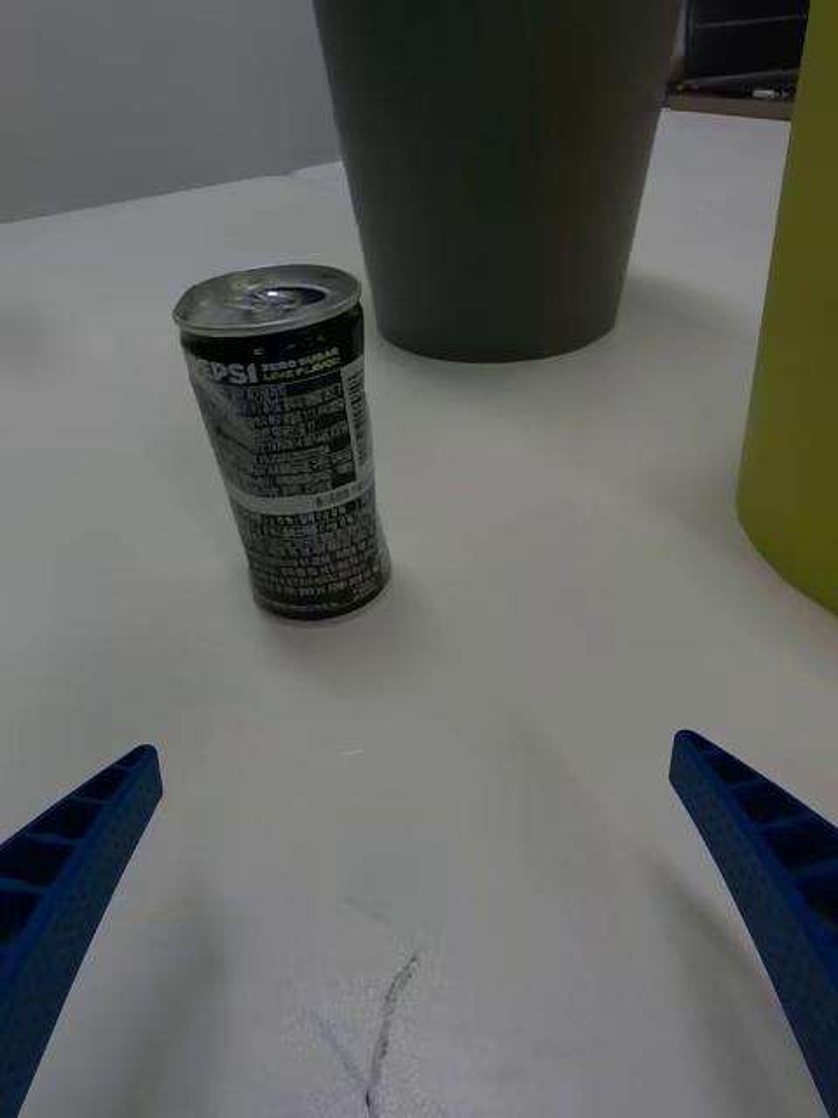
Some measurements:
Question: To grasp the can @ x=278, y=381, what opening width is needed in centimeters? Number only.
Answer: 4.5

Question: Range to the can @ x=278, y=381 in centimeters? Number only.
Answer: 17.7

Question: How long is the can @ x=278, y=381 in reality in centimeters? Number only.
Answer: 11.0

